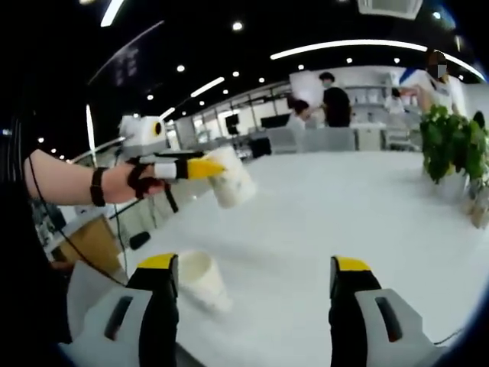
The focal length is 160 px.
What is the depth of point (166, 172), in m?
0.20
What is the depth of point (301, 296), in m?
0.23
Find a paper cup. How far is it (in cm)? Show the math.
Position in the image: (233, 186)
Endpoints: (217, 149), (240, 202)
Span in pixels = √((240 − 217)² + (202 − 149)²) = 58 px
True span ≈ 8.9 cm
Distance from the camera = focal length × true span / span in pixels = 160 × 8.9 / 58 = 24.6 cm
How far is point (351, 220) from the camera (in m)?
0.37
